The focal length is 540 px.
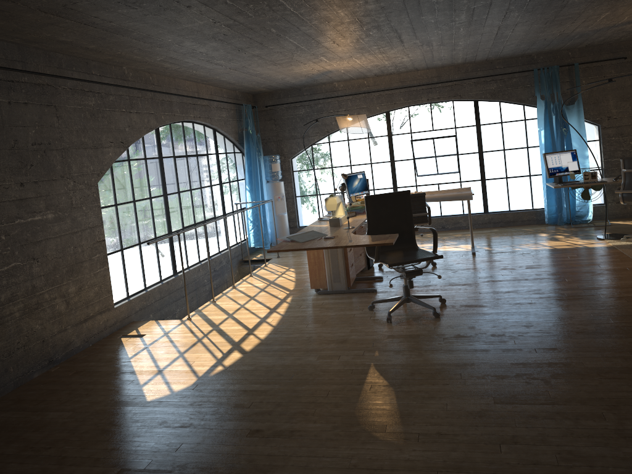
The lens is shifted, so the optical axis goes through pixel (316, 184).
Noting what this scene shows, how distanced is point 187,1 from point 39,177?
190cm

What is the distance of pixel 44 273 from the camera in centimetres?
425

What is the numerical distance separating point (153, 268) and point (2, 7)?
17.7 meters

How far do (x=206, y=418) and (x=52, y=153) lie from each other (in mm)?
2582

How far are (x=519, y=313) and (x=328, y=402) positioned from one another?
76.5 inches

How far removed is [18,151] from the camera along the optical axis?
13.5ft

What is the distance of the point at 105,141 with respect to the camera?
5148 millimetres

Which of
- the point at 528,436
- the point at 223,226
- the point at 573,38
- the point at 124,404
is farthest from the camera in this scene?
the point at 223,226

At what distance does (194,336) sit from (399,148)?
18.6 meters

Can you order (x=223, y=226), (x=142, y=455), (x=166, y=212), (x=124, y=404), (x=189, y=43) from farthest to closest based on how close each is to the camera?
(x=223, y=226) → (x=166, y=212) → (x=189, y=43) → (x=124, y=404) → (x=142, y=455)

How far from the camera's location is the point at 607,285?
4.78m

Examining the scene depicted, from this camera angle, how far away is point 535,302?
4.53 metres

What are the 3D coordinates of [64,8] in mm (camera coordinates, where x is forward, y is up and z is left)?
(3452, 1110, 1594)

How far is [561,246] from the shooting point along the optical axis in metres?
6.51

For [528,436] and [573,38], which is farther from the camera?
[573,38]

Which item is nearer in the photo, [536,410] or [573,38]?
[536,410]

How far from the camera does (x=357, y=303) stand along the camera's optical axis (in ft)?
16.7

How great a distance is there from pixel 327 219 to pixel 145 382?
246 centimetres

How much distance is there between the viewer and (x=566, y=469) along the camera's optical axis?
2.29m

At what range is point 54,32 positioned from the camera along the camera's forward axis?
3.97 m

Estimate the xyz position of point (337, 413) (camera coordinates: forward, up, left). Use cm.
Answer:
(299, -126, -12)

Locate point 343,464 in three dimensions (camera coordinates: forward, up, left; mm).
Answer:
(2507, -1290, -126)

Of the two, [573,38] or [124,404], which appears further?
[573,38]
